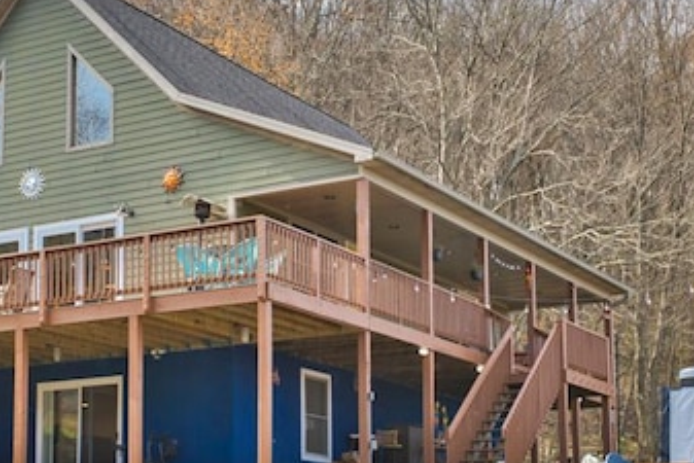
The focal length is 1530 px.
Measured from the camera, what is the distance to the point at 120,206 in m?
25.0

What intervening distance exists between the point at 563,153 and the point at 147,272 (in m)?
21.8

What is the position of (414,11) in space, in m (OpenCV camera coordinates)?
(1.84, -5.99, 41.77)

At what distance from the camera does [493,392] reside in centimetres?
2567

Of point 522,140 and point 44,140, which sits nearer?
point 44,140

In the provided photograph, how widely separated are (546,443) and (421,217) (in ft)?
53.2

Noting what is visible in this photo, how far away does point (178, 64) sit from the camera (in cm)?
2604

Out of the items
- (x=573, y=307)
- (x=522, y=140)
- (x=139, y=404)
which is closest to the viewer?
(x=139, y=404)

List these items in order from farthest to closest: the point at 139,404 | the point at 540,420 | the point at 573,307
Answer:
the point at 573,307 > the point at 540,420 > the point at 139,404

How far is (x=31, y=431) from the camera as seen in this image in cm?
2569

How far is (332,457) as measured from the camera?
85.6ft

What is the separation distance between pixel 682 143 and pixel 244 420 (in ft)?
68.3

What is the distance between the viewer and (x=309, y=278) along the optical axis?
21.8m

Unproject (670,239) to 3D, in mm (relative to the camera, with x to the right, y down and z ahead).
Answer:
(7453, 190, 35965)

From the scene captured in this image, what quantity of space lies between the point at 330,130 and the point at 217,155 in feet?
10.6

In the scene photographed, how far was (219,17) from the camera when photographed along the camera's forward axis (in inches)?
1739

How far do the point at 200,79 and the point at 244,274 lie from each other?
6.24m

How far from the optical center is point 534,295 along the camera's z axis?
96.0ft

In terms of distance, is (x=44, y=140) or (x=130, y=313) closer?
(x=130, y=313)

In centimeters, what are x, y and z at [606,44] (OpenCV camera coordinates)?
(715, -518, 4285)

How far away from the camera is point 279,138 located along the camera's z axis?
23495 millimetres

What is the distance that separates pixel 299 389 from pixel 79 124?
592cm

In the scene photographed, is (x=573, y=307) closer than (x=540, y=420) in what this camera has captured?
No
